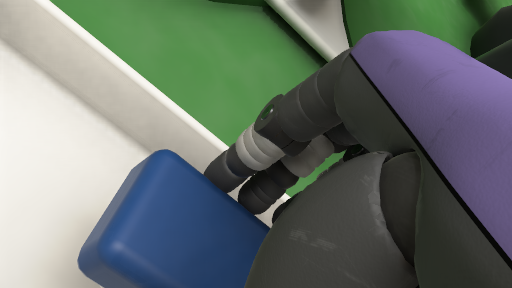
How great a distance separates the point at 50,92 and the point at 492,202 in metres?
0.231

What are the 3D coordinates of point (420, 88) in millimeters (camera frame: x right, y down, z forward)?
(31, -11, 92)

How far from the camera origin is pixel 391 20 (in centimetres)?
47.5

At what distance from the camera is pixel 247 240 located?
181mm

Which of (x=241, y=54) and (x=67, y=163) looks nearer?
(x=67, y=163)

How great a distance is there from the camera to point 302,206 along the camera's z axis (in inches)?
3.55

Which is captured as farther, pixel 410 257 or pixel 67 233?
pixel 67 233

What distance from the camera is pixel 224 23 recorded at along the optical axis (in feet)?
1.201

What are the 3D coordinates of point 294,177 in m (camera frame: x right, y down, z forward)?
(0.015, 0.013, 0.186)

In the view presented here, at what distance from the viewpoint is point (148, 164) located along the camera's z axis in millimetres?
171

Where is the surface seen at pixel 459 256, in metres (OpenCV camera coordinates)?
(0.027, 0.015, 0.064)

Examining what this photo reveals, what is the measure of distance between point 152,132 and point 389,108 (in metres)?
0.177

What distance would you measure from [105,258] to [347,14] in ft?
1.169

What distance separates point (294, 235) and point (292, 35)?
1.143ft

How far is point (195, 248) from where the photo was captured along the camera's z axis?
0.165 m

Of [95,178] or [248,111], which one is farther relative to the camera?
[248,111]

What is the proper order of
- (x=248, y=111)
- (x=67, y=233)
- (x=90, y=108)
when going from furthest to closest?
(x=248, y=111) → (x=90, y=108) → (x=67, y=233)

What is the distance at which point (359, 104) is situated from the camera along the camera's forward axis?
0.108 m

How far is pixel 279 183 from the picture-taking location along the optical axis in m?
0.186

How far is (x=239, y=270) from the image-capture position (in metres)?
0.174

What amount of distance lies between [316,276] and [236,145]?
0.093 meters

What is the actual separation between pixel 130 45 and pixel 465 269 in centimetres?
27.1

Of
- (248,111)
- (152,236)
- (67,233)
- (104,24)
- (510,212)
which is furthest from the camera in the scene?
(248,111)
